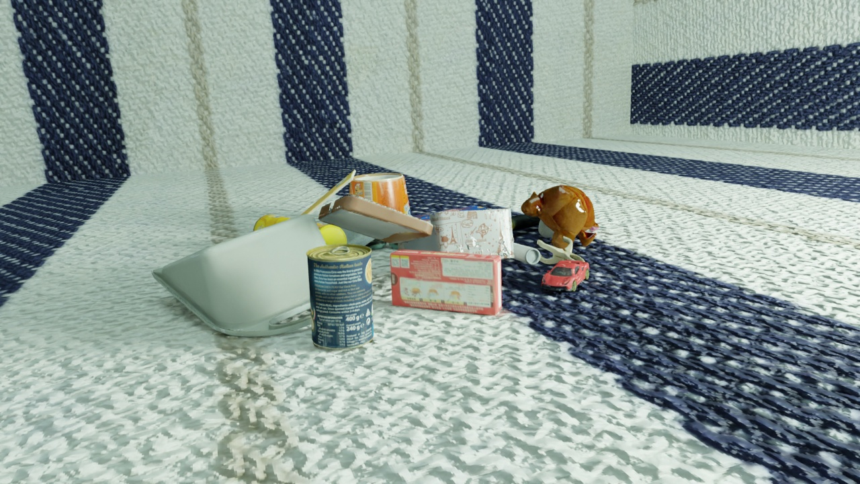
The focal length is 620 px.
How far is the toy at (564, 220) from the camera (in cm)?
115.3
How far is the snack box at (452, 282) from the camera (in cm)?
82.5
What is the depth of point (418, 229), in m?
0.885
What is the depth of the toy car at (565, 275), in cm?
90.2
